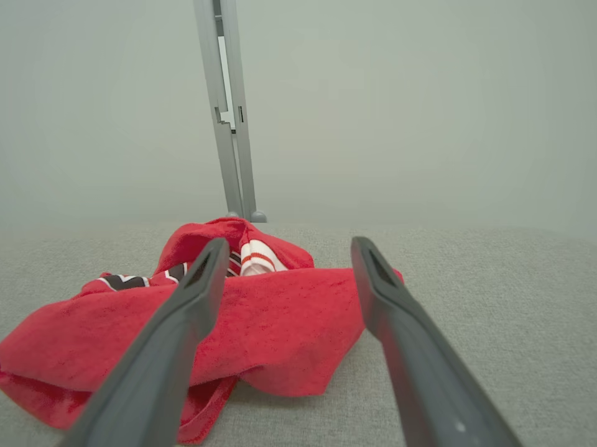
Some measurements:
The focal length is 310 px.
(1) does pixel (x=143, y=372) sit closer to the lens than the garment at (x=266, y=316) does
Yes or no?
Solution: Yes
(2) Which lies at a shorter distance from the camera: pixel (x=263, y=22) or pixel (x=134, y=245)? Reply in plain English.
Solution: Looking at pixel (x=263, y=22) and pixel (x=134, y=245), the camera sits closer to pixel (x=134, y=245).
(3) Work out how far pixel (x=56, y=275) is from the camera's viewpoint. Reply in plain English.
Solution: Looking through the camera, pixel (x=56, y=275) is about 0.346 m away.
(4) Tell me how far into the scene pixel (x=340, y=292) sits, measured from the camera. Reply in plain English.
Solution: The distance from the camera to pixel (x=340, y=292) is 0.216 m.
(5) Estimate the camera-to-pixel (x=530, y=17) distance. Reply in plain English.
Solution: In this image, the depth of pixel (x=530, y=17) is roughly 0.578 m.
